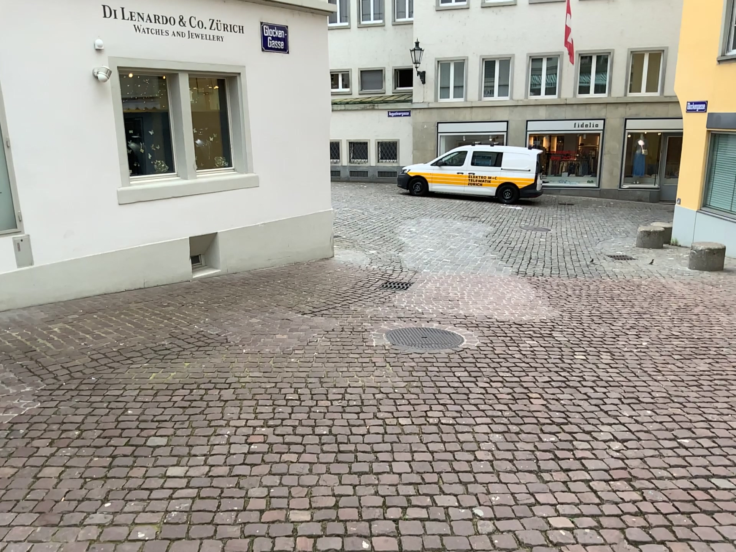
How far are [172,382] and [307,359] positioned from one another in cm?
106

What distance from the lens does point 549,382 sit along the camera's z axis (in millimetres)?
4395

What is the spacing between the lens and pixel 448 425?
364 centimetres

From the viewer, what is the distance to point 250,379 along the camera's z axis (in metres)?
4.38

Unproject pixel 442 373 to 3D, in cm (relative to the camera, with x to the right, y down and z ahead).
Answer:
(60, 73, 456)

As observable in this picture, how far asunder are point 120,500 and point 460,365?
2738mm

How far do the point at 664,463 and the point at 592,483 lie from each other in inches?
20.1

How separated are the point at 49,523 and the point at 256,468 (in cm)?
94

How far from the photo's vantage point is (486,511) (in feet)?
8.98

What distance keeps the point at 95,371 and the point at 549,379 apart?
131 inches

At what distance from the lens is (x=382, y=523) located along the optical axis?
2637 millimetres

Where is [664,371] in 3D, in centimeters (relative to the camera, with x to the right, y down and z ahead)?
(228, 71, 462)

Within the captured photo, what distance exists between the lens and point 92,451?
3229 millimetres

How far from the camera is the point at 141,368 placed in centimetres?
457

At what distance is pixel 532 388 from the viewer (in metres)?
4.28

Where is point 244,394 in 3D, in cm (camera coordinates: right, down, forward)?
(-79, 79, 410)

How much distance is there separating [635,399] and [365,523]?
232 cm

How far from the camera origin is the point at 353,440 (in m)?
3.44
